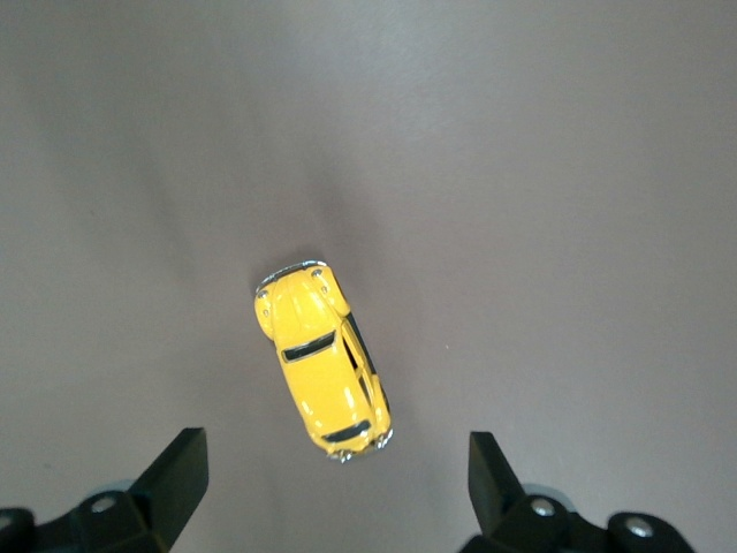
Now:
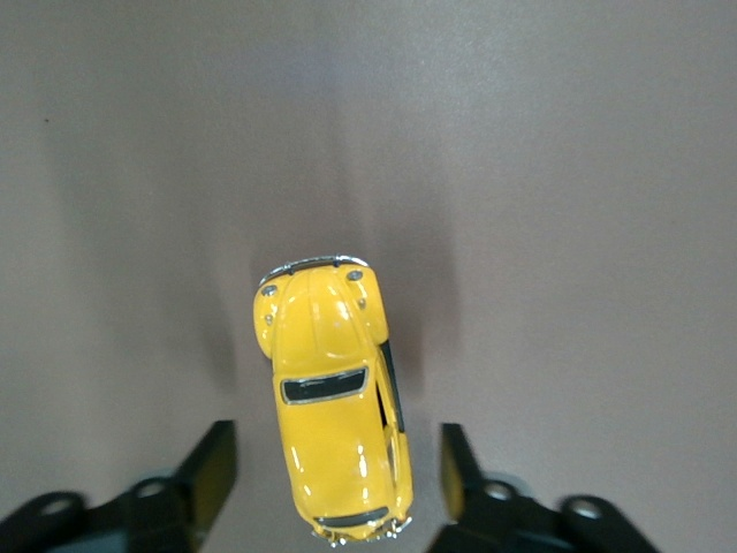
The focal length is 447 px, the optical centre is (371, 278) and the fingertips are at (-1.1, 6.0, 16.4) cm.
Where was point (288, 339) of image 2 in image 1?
[281, 323]
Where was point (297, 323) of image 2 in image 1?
[285, 311]
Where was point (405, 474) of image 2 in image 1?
[379, 399]
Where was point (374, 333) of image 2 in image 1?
[337, 308]
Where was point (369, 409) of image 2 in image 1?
[341, 356]
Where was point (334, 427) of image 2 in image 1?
[320, 372]
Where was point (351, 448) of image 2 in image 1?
[335, 384]
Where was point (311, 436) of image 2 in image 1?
[306, 380]
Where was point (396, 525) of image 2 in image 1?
[383, 438]
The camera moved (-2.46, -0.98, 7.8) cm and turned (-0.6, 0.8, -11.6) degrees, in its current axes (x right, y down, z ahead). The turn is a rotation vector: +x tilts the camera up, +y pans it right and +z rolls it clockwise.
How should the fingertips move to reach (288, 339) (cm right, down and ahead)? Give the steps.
Match in image 1: (281, 323)
Lens distortion: small
Corrected for the turn = (281, 323) rotated by (0.6, -0.8, 11.6) degrees = (268, 299)
Disparity in y = 299 − 339 = -40 px
Pixels from centre = 299 − 278 = 21 px
Depth = (focal length × move down − pixels from centre × move ahead) ÷ disparity = (447 × (-0.98) − 21 × 7.8) ÷ (-40) = (-438.06 − 163.8) ÷ (-40) = -601.86 ÷ (-40) = 15.0 cm
Right of the camera = (x − centre x) × depth ÷ focal length = (288 − 371) × 15.0 ÷ 447 = -2.8 cm
Down from the camera = (y − centre y) × depth ÷ focal length = (339 − 278) × 15.0 ÷ 447 = 2.0 cm
From the fingertips = (right, down, depth) − fingertips = (-2.8, 2.0, 15.0) − (-1.1, 6.0, 16.4) = (-1.7, -4.0, -1.4) cm
Would the fingertips close on that exact spot? no
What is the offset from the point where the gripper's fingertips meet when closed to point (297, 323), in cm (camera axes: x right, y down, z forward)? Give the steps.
Match in image 1: (285, 311)
Lens distortion: small
Corrected for the turn = (285, 311) rotated by (0.6, -0.8, 11.6) degrees = (274, 288)
Disparity in y = 288 − 323 = -35 px
Pixels from centre = 288 − 278 = 10 px
Depth = (focal length × move down − pixels from centre × move ahead) ÷ disparity = (447 × (-0.98) − 10 × 7.8) ÷ (-35) = (-438.06 − 78) ÷ (-35) = -516.06 ÷ (-35) = 14.7 cm
Right of the camera = (x − centre x) × depth ÷ focal length = (297 − 371) × 14.7 ÷ 447 = -2.4 cm
Down from the camera = (y − centre y) × depth ÷ focal length = (323 − 278) × 14.7 ÷ 447 = 1.5 cm
From the fingertips = (right, down, depth) − fingertips = (-2.4, 1.5, 14.7) − (-1.1, 6.0, 16.4) = (-1.3, -4.5, -1.7) cm
Would the fingertips close on that exact spot? no
